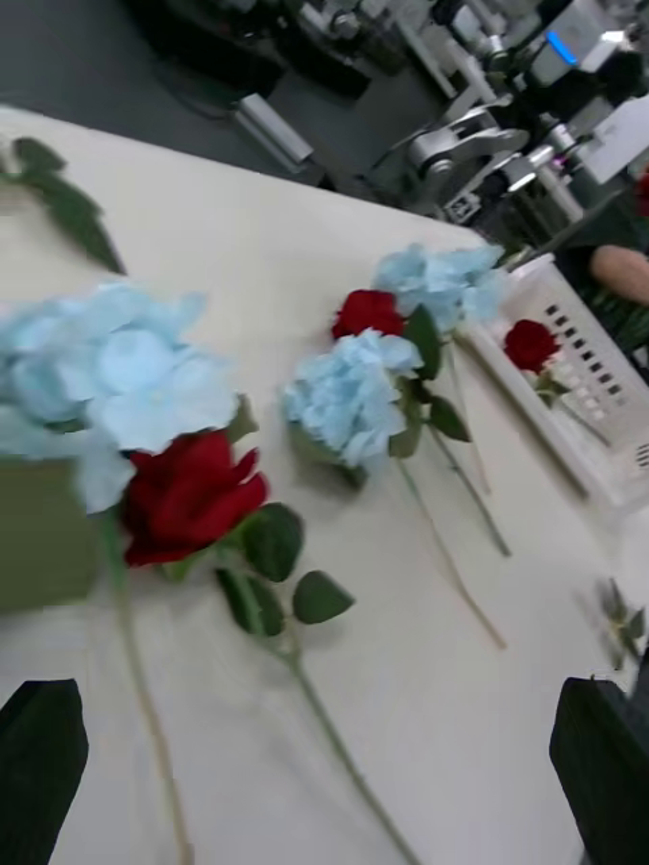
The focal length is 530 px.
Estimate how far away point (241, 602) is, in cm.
32.0
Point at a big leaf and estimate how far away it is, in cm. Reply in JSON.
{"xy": [317, 596], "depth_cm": 32.4}
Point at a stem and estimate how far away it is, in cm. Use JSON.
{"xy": [185, 854], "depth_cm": 24.4}
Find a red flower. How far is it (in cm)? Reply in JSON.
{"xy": [188, 496], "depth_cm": 27.6}
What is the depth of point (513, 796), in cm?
39.1
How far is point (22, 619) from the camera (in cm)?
25.0
